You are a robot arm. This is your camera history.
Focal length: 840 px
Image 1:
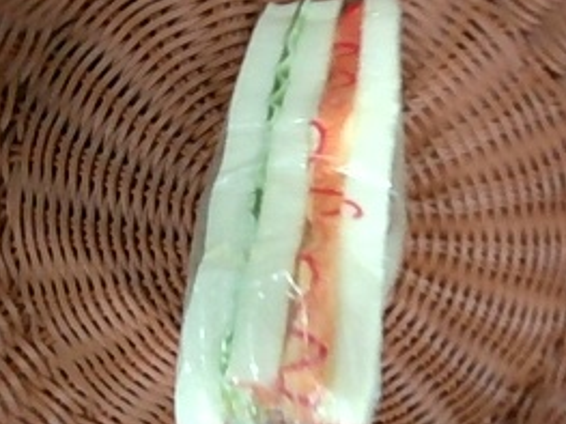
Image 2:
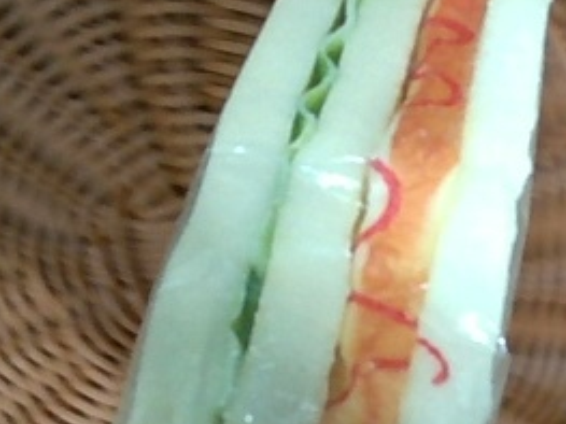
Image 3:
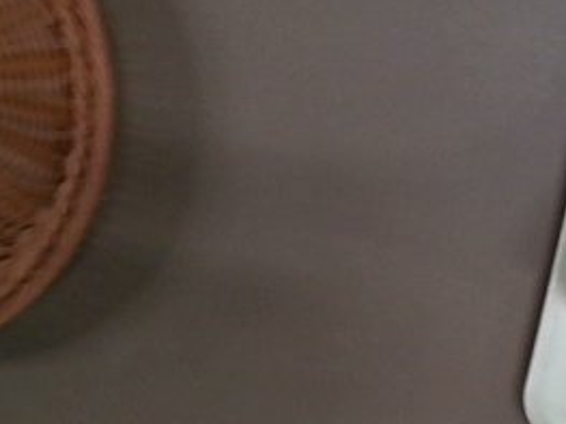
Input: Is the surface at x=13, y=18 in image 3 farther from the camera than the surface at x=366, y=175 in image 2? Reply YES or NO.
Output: YES
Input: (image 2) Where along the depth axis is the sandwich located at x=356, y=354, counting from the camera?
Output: 117 millimeters
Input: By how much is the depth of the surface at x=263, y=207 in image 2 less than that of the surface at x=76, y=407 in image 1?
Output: 207 millimeters
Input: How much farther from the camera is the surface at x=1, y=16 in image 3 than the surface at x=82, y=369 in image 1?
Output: 156 millimeters
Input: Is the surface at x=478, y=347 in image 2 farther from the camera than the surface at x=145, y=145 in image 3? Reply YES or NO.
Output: NO
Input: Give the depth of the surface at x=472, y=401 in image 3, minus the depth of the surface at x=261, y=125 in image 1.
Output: 244 millimeters
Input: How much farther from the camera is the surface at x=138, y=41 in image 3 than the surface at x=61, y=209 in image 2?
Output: 276 millimeters
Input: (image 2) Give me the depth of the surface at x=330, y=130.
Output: 134 millimeters
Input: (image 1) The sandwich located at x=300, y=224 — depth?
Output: 226 millimeters
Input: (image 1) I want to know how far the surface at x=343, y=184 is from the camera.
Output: 232 millimeters
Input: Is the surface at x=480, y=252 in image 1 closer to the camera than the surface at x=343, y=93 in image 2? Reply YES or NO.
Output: NO
